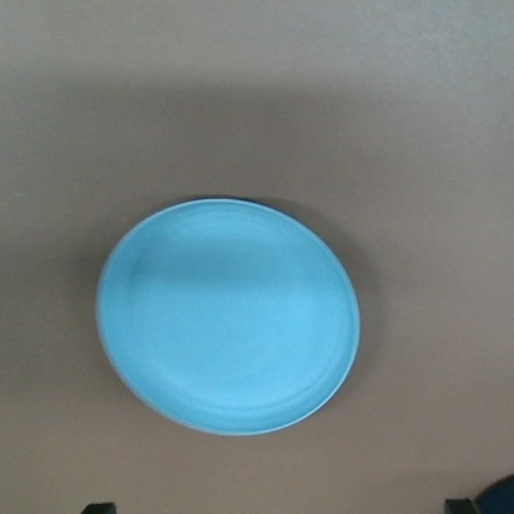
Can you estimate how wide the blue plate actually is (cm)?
20.6

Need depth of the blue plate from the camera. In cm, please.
44.7

